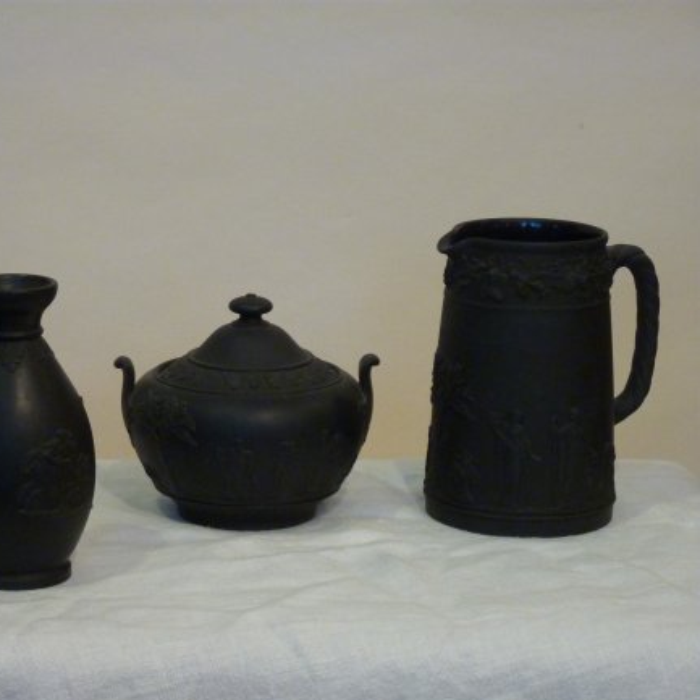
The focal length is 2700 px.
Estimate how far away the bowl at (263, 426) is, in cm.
141.2
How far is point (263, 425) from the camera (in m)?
1.353
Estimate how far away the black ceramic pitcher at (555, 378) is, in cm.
140.8
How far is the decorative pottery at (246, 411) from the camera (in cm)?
141.2
